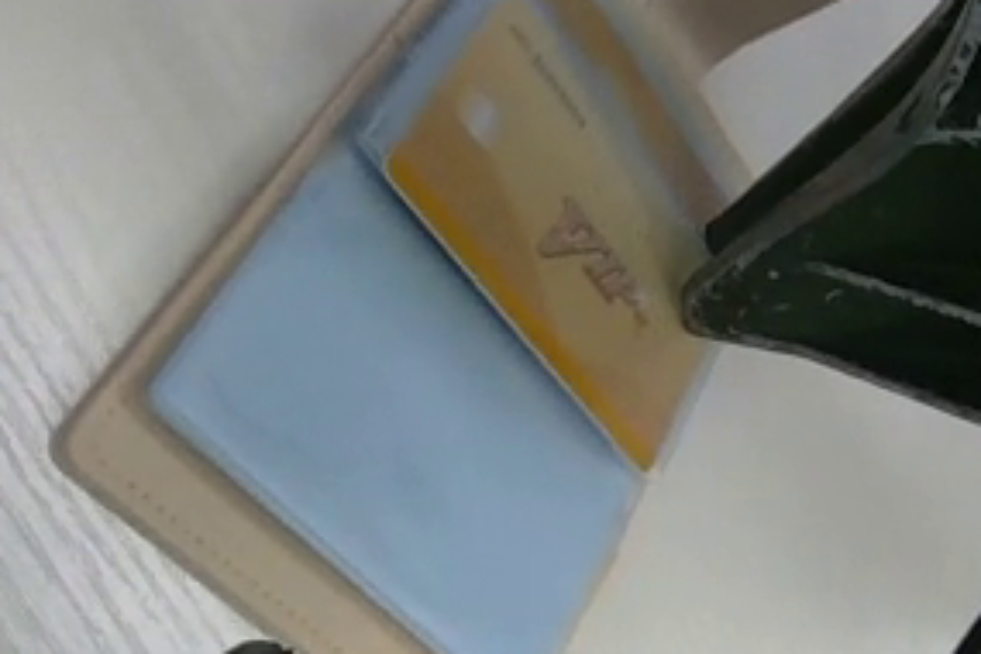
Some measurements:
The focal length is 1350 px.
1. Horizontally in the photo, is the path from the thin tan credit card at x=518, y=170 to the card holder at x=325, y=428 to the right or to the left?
Left.
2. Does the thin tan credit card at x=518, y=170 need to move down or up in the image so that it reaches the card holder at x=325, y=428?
Down.
